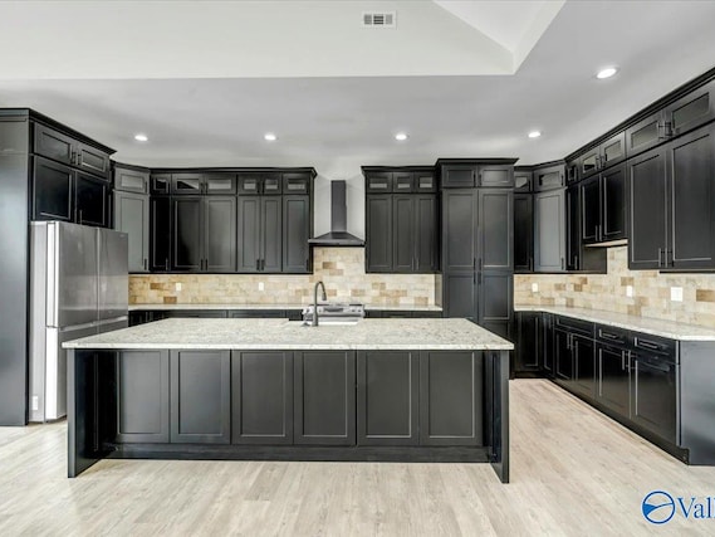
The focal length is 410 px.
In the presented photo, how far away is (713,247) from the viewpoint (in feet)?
8.99

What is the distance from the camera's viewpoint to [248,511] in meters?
2.27

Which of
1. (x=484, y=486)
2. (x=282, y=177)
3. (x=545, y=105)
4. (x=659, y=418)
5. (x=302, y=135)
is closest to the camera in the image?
(x=484, y=486)

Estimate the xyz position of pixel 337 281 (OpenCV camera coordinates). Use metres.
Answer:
(-0.27, 0.18, 5.68)

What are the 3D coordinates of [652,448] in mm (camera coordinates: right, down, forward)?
(2250, 1368, 3037)

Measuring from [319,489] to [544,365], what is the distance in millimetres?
3530

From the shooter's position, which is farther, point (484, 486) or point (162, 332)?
point (162, 332)

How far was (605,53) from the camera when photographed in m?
2.68

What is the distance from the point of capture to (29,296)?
3.63m

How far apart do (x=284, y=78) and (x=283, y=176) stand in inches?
92.4

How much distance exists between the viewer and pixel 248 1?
308 cm

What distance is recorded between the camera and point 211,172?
5479 mm

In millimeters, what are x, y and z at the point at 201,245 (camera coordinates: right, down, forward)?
(-2061, -300, 5475)

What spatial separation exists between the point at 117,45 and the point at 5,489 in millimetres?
3102

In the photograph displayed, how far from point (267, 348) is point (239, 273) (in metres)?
3.00

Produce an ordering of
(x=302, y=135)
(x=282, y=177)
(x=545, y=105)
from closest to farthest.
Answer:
(x=545, y=105)
(x=302, y=135)
(x=282, y=177)

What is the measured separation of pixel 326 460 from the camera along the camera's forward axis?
283 cm

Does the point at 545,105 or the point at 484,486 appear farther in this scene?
the point at 545,105

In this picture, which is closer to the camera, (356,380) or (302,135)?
(356,380)

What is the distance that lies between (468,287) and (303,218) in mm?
2288

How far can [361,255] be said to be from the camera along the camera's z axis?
567 cm

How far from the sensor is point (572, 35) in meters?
2.49

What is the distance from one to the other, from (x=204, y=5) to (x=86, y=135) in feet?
7.49
